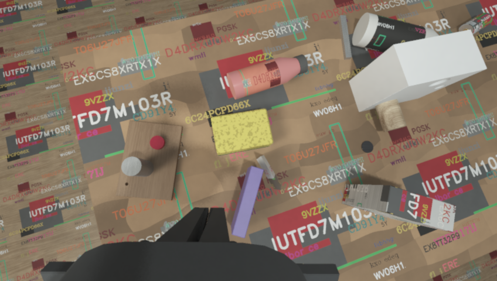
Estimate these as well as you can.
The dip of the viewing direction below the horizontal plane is 79°.
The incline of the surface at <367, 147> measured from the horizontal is 0°.
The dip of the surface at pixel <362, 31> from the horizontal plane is 90°.
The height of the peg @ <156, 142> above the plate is 0.7 cm.
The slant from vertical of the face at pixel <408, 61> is 90°.
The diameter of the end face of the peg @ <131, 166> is 2.5 cm.
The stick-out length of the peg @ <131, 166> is 5.4 cm.
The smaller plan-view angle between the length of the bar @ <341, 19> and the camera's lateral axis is 87°.
